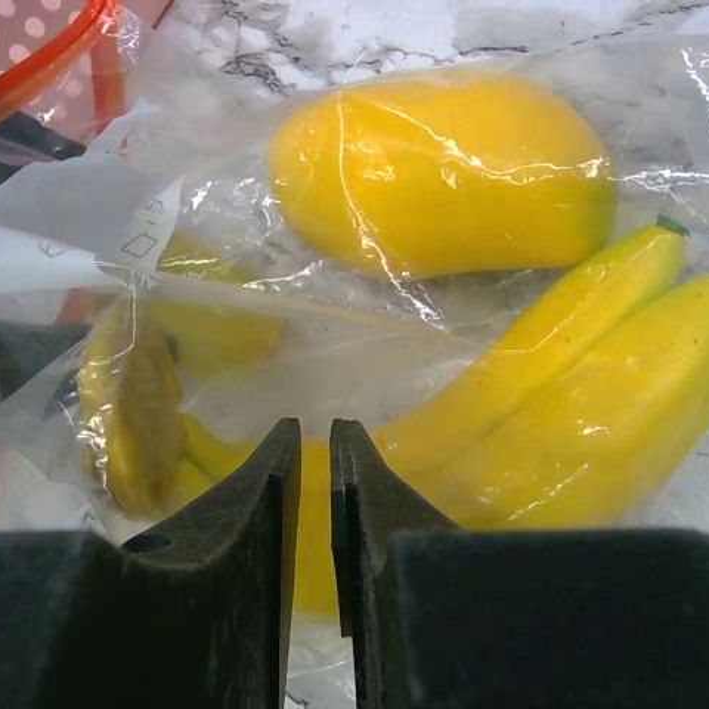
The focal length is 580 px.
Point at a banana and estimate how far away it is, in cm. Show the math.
Position in the image: (603, 436)
Edge pixels: (568, 372), (656, 488)
Apparent span = √((656 − 568)² + (488 − 372)²) = 146 px
Real span ≈ 4.0 cm
Distance from the camera = focal length × real span ÷ apparent span = 580 × 4.0 ÷ 146 = 15.9 cm
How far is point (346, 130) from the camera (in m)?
0.181
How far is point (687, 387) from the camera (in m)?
0.145
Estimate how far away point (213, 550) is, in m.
0.069
